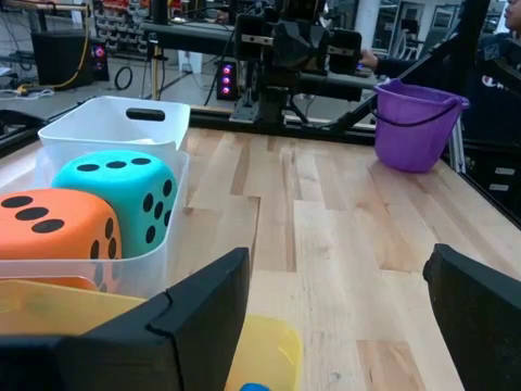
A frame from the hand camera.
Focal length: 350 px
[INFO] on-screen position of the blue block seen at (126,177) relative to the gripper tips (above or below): above
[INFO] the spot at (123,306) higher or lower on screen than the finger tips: lower
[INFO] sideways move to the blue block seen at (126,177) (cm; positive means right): -16.1
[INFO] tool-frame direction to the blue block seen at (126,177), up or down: down
